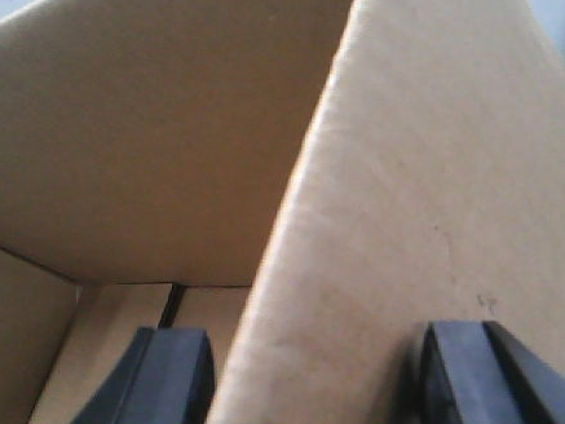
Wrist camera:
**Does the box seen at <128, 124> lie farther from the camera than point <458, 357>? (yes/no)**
Yes.

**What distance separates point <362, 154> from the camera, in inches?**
4.4 inches.

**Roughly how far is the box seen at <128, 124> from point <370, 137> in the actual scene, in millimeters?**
160 millimeters.

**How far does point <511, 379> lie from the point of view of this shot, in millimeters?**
89 millimeters.

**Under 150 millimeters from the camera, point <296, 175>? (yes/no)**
Yes.

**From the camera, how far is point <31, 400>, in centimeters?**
43.2 centimeters.

